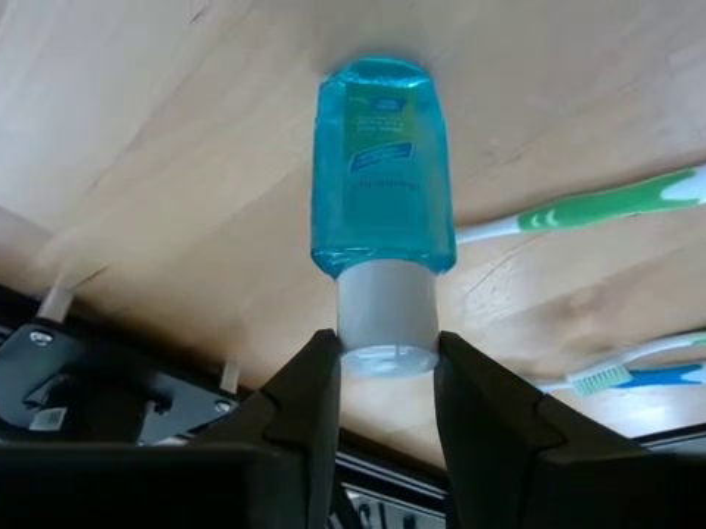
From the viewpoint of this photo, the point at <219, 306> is 24.2 cm away.
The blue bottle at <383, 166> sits 11.8 cm from the camera.
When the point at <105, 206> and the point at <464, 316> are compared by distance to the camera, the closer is the point at <105, 206>.
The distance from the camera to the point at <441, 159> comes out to 12.5 cm.
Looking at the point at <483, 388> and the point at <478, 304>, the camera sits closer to the point at <483, 388>.
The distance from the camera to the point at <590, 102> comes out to 15.5 cm.
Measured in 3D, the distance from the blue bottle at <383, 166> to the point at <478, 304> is 14.2 cm.
